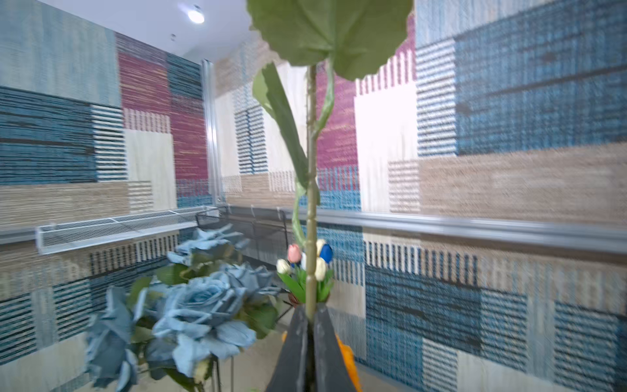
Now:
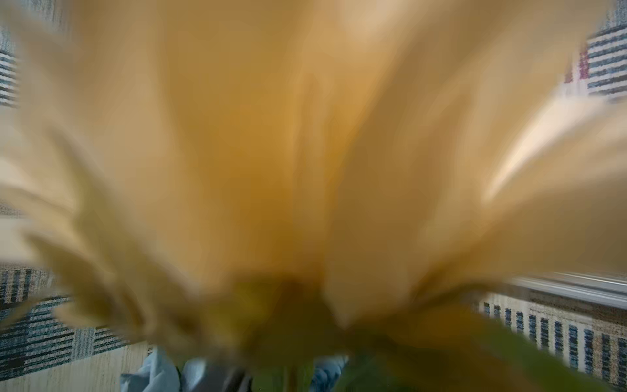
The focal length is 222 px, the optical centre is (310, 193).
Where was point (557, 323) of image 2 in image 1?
[405, 247]
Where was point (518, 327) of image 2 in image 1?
[386, 254]
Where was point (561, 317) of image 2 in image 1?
[407, 243]
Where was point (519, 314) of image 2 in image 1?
[387, 245]
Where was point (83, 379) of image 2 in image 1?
[54, 362]
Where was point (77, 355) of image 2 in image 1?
[43, 344]
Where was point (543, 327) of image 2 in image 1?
[399, 251]
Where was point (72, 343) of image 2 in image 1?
[35, 335]
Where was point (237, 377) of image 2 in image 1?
on the gripper
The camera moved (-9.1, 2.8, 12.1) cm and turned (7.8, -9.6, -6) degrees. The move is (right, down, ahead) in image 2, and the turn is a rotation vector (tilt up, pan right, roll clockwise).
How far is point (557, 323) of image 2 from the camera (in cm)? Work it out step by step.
Same point in image 1: (405, 247)
Lens distortion: small, but non-square pixels can throw off triangulation
Depth by eye ≈ 34.3 cm
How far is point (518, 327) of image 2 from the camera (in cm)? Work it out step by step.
Same point in image 1: (386, 254)
Lens distortion: small, but non-square pixels can throw off triangulation
Depth by eye ≈ 37.4 cm
